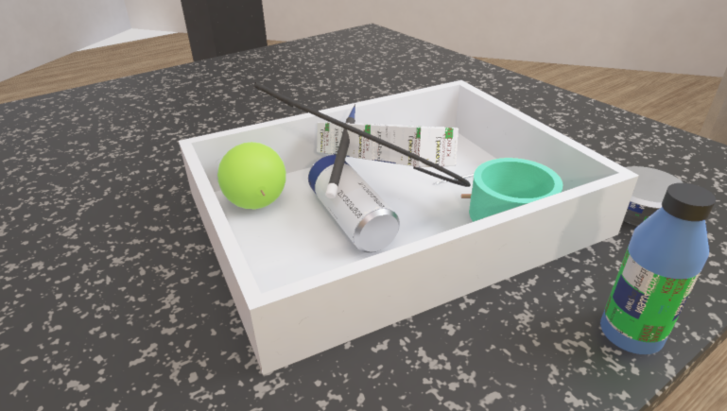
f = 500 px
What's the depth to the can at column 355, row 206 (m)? 0.506
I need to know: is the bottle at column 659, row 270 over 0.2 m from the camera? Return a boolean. True
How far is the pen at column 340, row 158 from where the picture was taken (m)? 0.546
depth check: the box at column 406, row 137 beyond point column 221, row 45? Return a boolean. False
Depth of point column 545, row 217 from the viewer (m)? 0.469
